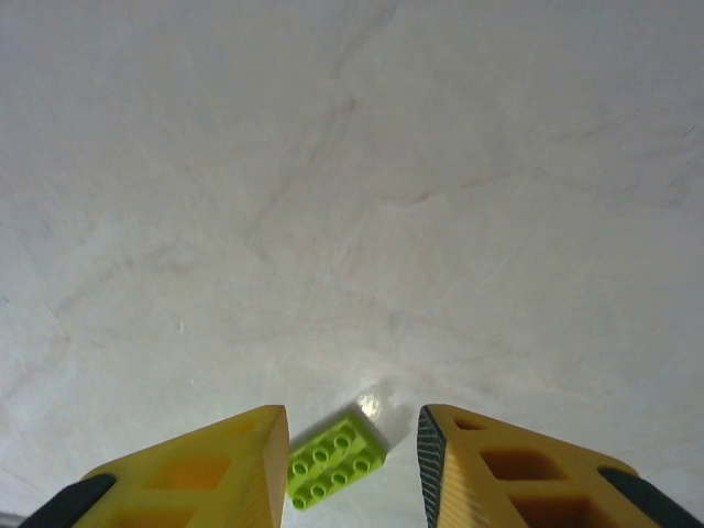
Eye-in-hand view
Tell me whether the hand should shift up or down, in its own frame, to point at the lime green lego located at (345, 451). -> down
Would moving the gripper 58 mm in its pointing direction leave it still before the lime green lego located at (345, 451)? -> yep
